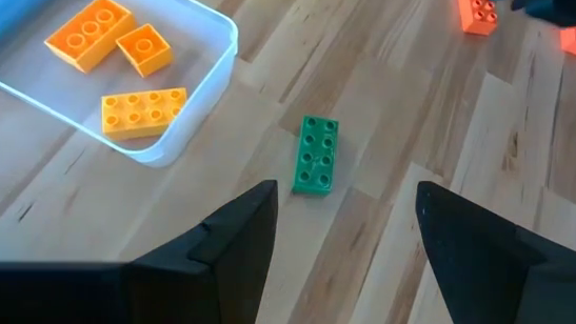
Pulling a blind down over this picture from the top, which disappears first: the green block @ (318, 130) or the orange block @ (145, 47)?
The orange block.
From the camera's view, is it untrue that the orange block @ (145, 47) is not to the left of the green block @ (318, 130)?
Yes.
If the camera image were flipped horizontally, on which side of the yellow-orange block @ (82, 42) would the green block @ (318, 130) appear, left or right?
Left.
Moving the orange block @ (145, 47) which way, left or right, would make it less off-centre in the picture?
Right.
